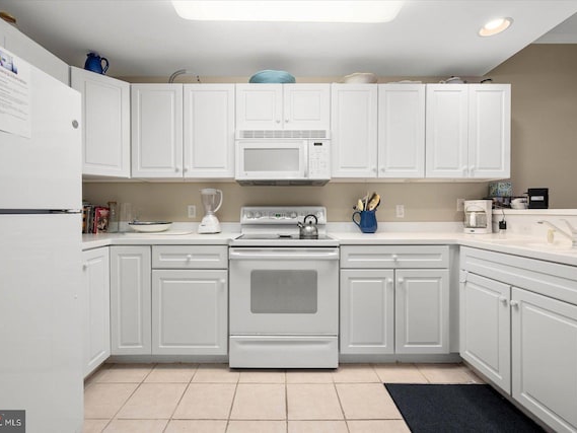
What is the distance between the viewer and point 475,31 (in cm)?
220

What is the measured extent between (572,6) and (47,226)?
3.05 meters

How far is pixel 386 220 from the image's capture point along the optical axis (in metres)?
2.92

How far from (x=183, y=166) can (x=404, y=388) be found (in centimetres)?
227

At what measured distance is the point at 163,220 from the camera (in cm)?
284

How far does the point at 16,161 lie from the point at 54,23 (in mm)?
1680

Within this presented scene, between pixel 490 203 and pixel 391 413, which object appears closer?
pixel 391 413

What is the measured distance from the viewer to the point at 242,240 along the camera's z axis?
2.18 metres

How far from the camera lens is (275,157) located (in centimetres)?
245

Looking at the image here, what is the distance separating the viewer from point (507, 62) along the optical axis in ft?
9.57

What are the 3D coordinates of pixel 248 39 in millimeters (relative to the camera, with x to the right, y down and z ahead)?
(-290, -1296, 2237)

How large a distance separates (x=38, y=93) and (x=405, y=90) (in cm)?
245

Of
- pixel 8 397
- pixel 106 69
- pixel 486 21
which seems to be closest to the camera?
pixel 8 397

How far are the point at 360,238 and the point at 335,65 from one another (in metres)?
1.51

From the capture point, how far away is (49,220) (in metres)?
1.11

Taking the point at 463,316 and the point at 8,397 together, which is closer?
the point at 8,397

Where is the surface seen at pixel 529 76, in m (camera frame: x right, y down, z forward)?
(2.23, -1.30, 2.92)

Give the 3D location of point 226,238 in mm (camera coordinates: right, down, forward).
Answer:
(-454, 163, 2238)

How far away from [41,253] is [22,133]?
409 millimetres

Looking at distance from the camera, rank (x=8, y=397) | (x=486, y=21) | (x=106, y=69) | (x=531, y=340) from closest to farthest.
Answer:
(x=8, y=397) → (x=531, y=340) → (x=486, y=21) → (x=106, y=69)

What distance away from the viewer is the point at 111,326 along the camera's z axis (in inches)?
85.3

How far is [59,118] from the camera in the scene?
3.79ft

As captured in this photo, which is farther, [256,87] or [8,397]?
[256,87]
